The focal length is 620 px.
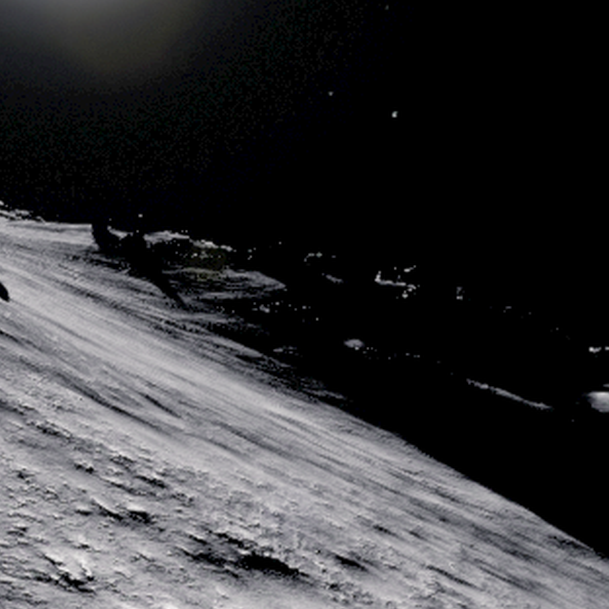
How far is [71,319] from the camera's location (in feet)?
53.1

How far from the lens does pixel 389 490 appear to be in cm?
1313

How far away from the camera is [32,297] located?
16.6 metres

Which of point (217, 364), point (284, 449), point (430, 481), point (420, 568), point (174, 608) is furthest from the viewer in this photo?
point (217, 364)

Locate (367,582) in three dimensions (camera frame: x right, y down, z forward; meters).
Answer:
(0.45, 2.06, 4.45)

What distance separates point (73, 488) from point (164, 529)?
0.54 meters

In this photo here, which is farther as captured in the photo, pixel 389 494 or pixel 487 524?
pixel 487 524

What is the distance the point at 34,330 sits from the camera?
732cm

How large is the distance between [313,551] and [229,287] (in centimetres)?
4474

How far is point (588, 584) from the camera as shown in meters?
13.7

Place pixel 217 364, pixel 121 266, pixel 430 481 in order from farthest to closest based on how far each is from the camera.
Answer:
pixel 121 266, pixel 217 364, pixel 430 481

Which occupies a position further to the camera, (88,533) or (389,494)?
(389,494)

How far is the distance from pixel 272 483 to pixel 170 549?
363 centimetres

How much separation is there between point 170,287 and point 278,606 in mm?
43395

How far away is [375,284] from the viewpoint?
57.8 m

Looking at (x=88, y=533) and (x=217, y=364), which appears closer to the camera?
(x=88, y=533)

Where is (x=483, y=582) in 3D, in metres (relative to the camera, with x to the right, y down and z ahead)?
(2.06, 3.29, 7.24)

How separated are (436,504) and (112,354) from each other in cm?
876

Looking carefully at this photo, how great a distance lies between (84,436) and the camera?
4232 millimetres

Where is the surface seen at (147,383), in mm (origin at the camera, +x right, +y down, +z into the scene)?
(-2631, 1352, 10054)

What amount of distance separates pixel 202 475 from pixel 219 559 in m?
1.82

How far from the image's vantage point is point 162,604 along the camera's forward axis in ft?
7.70

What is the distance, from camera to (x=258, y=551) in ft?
12.3
